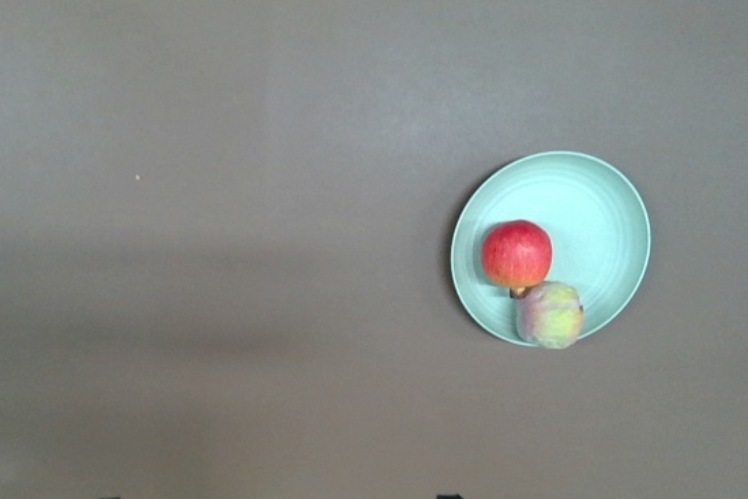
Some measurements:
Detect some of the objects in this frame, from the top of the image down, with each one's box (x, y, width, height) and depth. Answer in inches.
- light green plate: [451, 151, 200, 195]; 23.9 in
- red apple: [482, 220, 70, 77]; 22.3 in
- green and purple fruit: [516, 281, 69, 68]; 22.6 in

